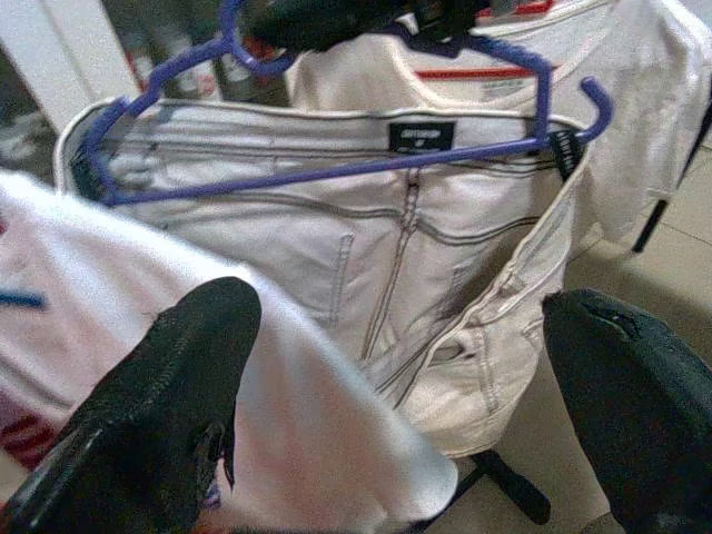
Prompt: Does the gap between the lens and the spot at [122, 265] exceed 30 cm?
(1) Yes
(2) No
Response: (2) No

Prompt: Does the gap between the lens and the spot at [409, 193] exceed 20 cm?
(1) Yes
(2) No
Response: (1) Yes

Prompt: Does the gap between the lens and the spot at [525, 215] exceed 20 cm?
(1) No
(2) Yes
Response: (2) Yes

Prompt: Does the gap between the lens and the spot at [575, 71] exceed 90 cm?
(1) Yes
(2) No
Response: (2) No

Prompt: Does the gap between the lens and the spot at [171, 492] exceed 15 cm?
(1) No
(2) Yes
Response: (1) No

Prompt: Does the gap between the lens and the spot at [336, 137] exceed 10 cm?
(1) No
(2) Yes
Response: (2) Yes

